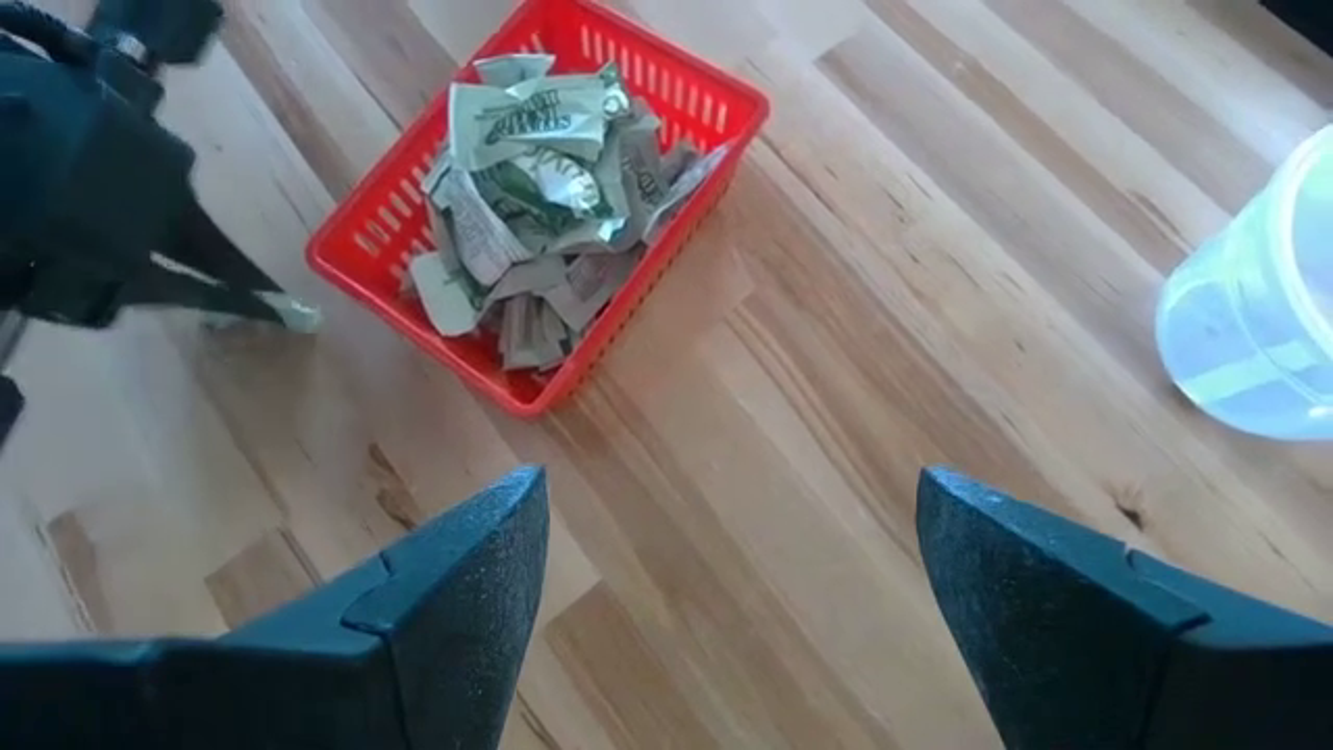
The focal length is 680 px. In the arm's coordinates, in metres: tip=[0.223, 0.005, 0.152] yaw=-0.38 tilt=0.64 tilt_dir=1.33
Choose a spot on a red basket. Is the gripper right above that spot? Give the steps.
Red basket: at (711, 107)
Spot straight below the gripper: (752, 537)
Error right in the picture ≈ -0.011 m
Error up in the picture ≈ 0.169 m
Picture right, in the arm's axes = (cos(yaw), sin(yaw)) = (cos(-0.38), sin(-0.38)) = (0.929, -0.371)
Picture up, in the arm's axes = (-sin(yaw), cos(yaw)) = (0.371, 0.929)
Move = error right × picture right + error up × picture up = -0.011 × (0.929, -0.371) + 0.169 × (0.371, 0.929) = (0.052, 0.161) m
New position = tip + move = (0.223, 0.005) + (0.052, 0.161) = (0.275, 0.166) m
Length of the move = √(0.052² + 0.161²) = 0.169 m
Lined up (within 0.02 m)? 0.169 ≥ 0.02, so no
